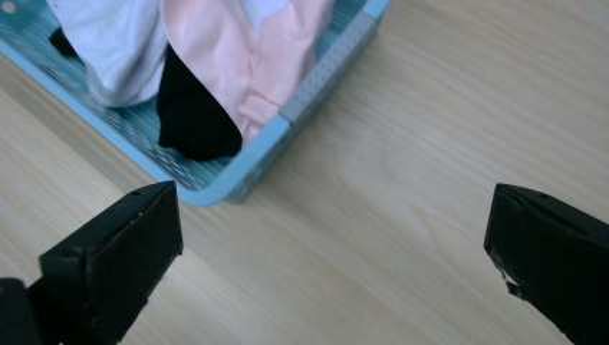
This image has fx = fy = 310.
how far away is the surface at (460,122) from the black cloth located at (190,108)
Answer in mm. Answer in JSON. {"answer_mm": 209}
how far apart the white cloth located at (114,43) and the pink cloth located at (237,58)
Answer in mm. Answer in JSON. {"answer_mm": 100}
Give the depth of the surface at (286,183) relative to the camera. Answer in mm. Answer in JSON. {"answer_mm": 241}
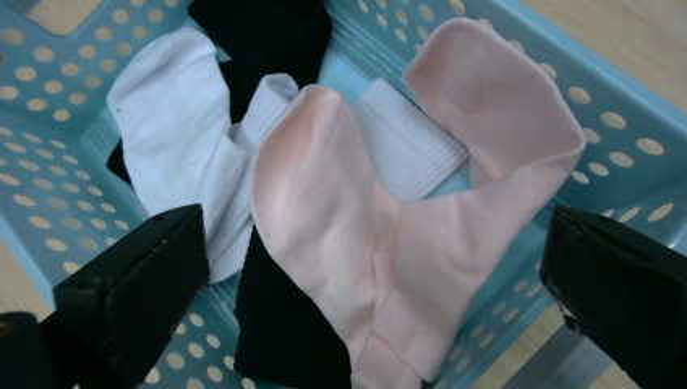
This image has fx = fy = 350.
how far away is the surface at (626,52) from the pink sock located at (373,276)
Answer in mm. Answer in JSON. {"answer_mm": 191}
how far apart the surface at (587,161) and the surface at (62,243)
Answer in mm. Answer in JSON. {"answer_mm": 244}
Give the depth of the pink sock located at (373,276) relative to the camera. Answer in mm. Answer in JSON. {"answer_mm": 175}
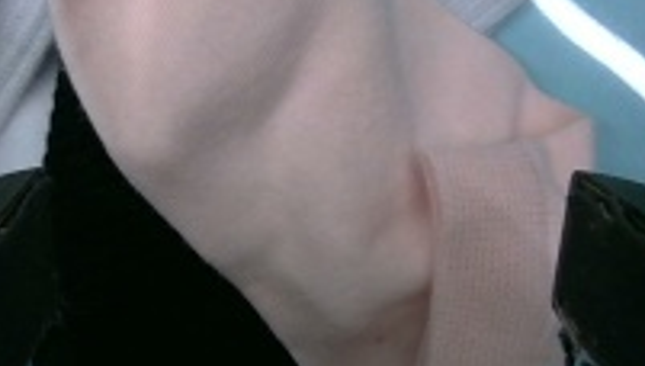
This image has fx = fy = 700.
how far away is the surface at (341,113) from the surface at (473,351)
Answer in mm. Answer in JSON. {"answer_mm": 45}
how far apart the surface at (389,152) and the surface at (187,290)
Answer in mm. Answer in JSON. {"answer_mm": 44}
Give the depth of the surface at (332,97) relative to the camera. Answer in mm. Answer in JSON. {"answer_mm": 120}
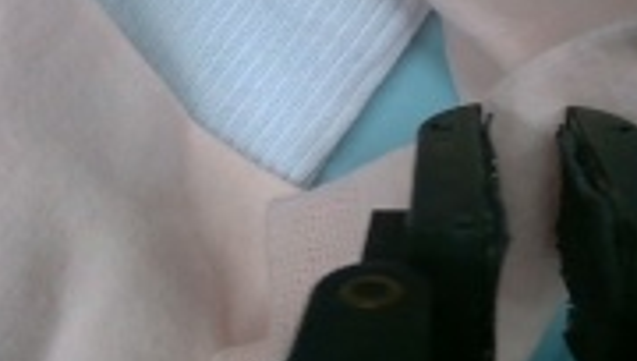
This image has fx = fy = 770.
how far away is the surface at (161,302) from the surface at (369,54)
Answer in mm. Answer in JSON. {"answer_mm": 60}
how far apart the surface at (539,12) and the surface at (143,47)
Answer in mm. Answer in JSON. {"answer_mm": 80}
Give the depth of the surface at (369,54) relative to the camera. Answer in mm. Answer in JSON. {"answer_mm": 152}
